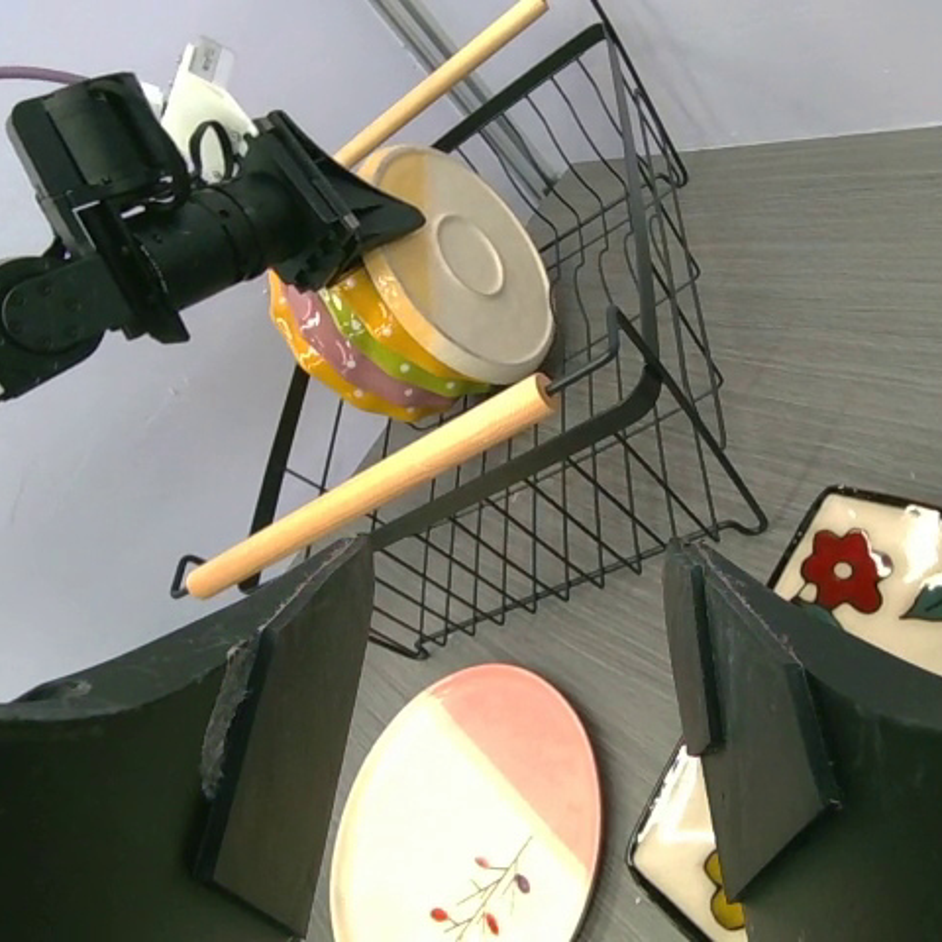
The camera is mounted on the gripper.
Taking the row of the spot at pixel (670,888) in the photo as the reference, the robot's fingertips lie above it.
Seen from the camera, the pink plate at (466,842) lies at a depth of 455 mm.
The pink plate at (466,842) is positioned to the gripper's left.
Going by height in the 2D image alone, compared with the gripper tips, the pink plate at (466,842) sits lower.
